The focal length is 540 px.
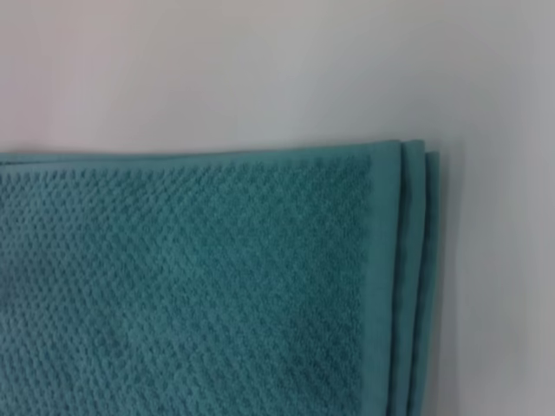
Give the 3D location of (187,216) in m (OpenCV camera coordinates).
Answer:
(-0.039, 0.007, 0.275)

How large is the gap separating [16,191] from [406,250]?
0.220m

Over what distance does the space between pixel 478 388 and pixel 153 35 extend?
23.8 centimetres

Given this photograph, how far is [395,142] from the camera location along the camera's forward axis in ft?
0.813

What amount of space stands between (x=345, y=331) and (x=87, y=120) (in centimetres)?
18.1

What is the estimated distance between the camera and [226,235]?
268 millimetres

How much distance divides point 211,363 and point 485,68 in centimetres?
18.9

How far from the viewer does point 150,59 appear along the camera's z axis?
0.295 m

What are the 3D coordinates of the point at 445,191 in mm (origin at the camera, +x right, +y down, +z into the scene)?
(83, -5, 246)

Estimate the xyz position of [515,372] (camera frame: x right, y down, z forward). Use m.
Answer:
(0.108, 0.073, 0.234)

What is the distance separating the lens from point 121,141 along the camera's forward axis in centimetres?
29.6

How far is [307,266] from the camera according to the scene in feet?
0.835

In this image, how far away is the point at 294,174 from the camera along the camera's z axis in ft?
0.852

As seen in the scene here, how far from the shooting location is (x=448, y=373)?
240 mm

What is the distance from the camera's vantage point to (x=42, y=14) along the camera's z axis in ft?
1.036

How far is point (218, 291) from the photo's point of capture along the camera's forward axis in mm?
267

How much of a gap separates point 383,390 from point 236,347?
2.80 inches
